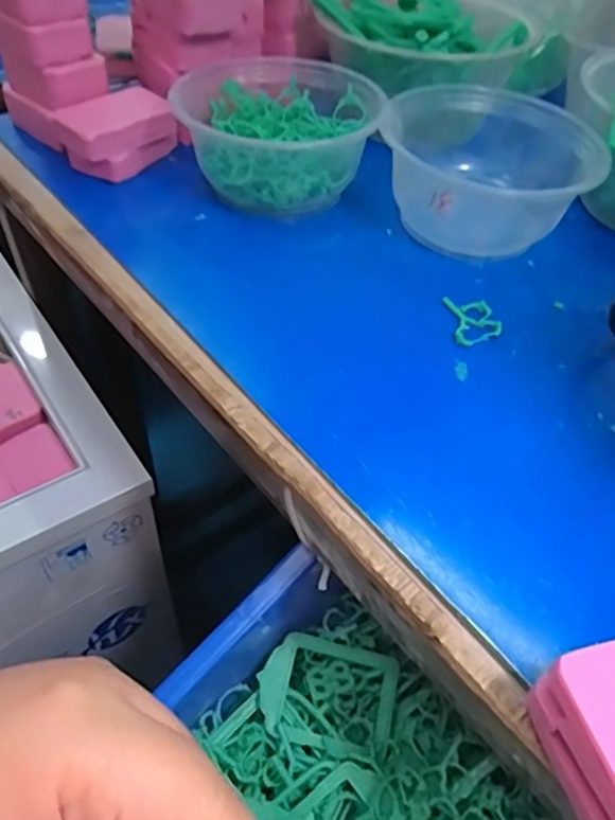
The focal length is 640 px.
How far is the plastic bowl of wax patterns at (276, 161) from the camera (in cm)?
43.6
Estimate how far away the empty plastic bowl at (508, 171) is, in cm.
40.4
